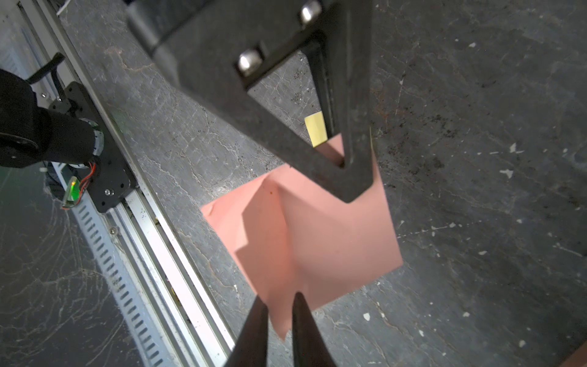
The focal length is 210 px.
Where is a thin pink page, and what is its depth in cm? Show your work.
Location: (312, 236)
Edges: (277, 167), (354, 290)
Apparent size = sqrt((354 - 277)^2 + (290 - 167)^2) = 145 px
True size ≈ 7.1 cm
Distance from the camera = focal length * true size / apparent size = 210 * 7.1 / 145 = 10.3 cm
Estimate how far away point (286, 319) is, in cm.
9.8
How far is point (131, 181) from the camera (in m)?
0.298
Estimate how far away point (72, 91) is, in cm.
32.2
